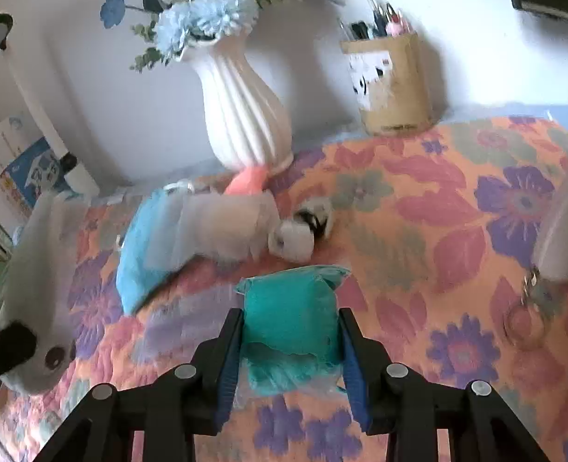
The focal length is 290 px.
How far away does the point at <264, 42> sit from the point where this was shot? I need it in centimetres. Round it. about 32 centimetres
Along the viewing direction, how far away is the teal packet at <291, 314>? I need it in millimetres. about 105 millimetres
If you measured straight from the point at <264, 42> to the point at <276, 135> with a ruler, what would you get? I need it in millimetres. about 155 millimetres
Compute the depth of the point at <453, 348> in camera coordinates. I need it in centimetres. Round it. about 12 centimetres
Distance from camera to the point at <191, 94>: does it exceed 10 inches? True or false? true
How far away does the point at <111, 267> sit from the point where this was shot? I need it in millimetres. about 302 millimetres
